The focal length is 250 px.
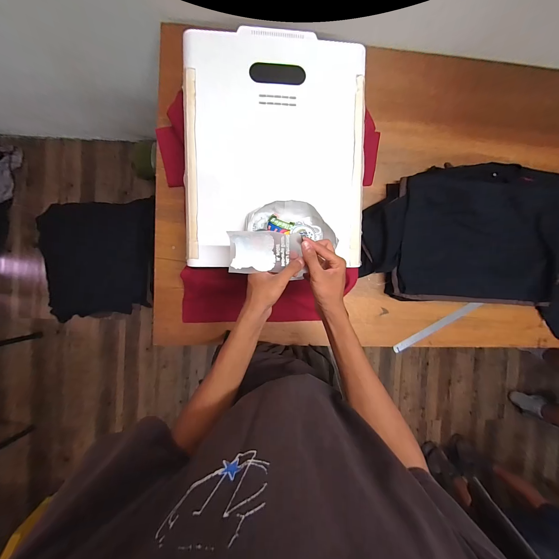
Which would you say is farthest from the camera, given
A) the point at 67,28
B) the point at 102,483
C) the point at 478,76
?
the point at 67,28

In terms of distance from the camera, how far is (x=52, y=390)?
139.4cm

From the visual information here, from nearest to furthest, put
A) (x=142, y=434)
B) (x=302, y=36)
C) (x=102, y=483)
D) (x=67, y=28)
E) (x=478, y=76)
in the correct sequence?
(x=102, y=483), (x=142, y=434), (x=302, y=36), (x=478, y=76), (x=67, y=28)

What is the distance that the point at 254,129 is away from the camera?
22.02 inches

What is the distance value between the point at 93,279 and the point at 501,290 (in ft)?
4.80

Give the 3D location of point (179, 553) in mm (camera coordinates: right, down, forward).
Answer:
(-70, 192, 174)

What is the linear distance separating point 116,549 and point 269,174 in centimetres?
60.4

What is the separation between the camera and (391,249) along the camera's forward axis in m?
0.70

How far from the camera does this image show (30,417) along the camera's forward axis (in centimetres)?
142.9

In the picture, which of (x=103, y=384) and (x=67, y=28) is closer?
(x=67, y=28)

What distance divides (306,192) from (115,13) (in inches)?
54.58

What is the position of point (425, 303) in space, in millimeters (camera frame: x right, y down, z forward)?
(453, 73, 774)

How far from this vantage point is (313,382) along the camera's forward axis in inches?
17.28

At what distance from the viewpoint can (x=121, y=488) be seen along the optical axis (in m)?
0.27

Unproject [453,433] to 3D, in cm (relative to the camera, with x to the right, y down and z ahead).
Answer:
(115.6, 102.6, 165.5)

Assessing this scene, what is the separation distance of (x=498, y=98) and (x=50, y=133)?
6.713 feet

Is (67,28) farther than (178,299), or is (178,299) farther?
(67,28)

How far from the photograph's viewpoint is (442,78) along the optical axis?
762 mm

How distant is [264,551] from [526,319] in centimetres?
102.6

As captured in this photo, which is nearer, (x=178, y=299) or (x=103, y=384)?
(x=178, y=299)

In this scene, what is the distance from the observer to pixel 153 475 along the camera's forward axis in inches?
11.60

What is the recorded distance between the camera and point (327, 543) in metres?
0.19

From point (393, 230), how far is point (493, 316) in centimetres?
47.0
